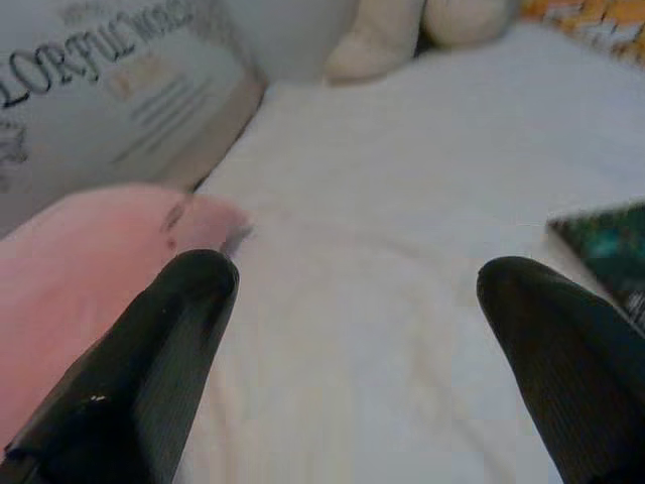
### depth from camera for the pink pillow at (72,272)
About 0.358 meters.

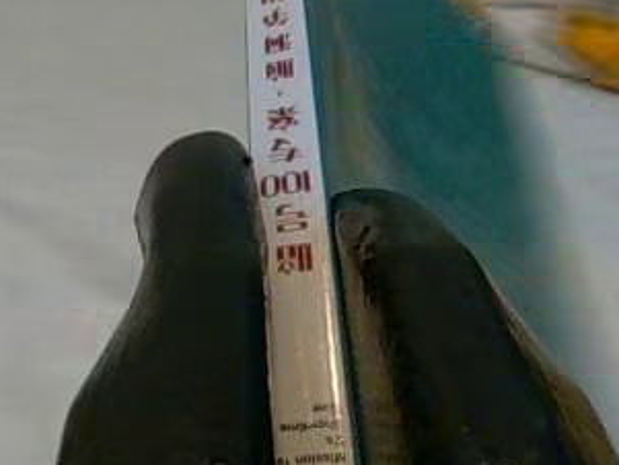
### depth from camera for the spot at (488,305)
About 0.074 meters.

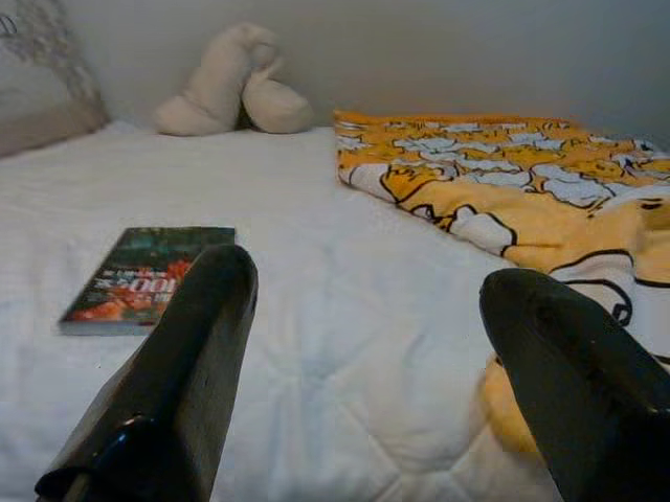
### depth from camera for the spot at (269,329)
About 0.384 meters.

